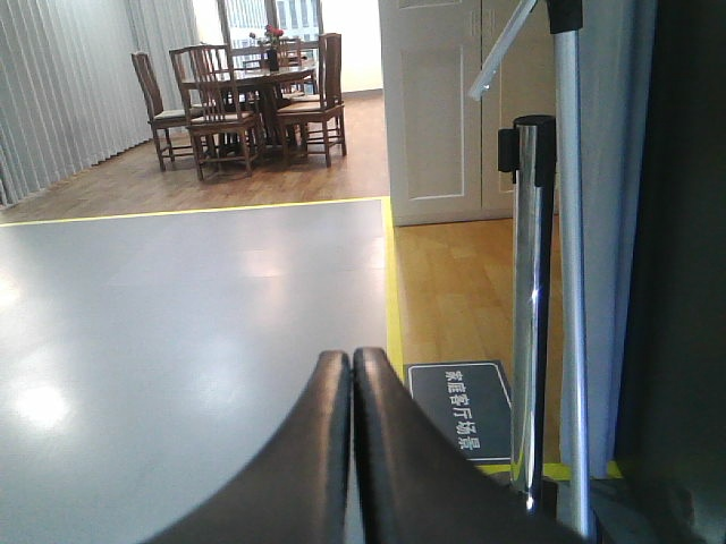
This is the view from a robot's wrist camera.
Q: What's the depth of pixel <658, 470> in this frame, in cm? Return JSON.
A: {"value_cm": 115.6}
Q: What's the distance to pixel <330, 305> from the camera position, in cm? Return JSON.
A: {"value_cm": 228.3}
Q: Please report the distance between the lens and pixel <629, 262>. [cm] Return JSON.
A: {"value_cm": 107.2}
Q: Along the viewing direction, how far away is pixel <33, 306>, in cm? Return JSON.
A: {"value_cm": 259.4}
Q: Pixel <494, 345> is less than 300 cm from camera, true? Return JSON.
A: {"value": true}
Q: Let me know how far beyond pixel <687, 137> pixel <644, 326> sits along the viewing direction. [cm] Return JSON.
A: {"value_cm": 20.7}
Q: Determine the distance from pixel <658, 470> to pixel <687, 137>. [cm] Return JSON.
A: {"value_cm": 68.9}
